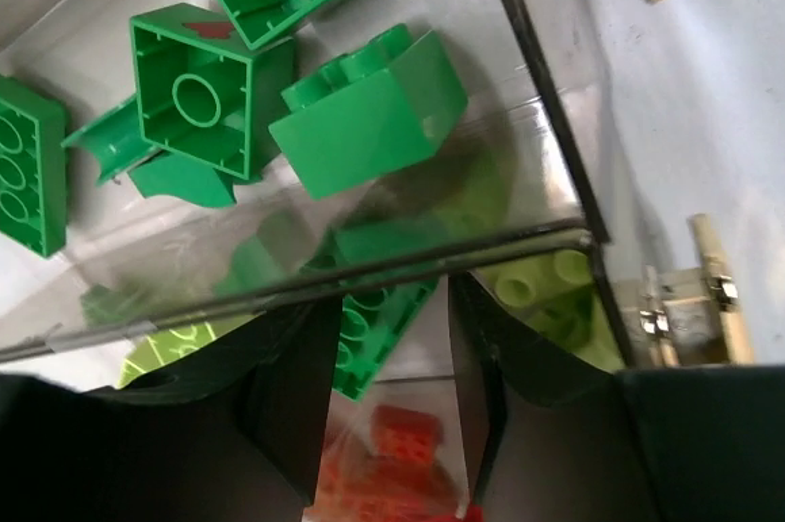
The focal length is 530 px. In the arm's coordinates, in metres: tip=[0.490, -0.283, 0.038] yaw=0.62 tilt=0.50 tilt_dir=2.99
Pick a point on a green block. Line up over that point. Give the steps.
Green block: at (20, 184)
Spot straight below the gripper: (390, 282)
Offset right in the image ~ -0.140 m
Offset up in the image ~ 0.009 m
Image right, in the arm's axes = (cos(yaw), sin(yaw)) = (cos(0.62), sin(0.62)) = (0.814, 0.581)
Image up, in the arm's axes = (-sin(yaw), cos(yaw)) = (-0.581, 0.814)
Move = offset right * image right + offset up * image up = -0.140 * (0.814, 0.581) + 0.009 * (-0.581, 0.814) = (-0.119, -0.074) m
Target = tip + move = (0.490, -0.283) + (-0.119, -0.074) = (0.371, -0.357) m
Distance to move = sqrt((-0.119)**2 + (-0.074)**2) = 0.140 m
Already lined up (within 0.02 m)? 0.140 >= 0.02, so no
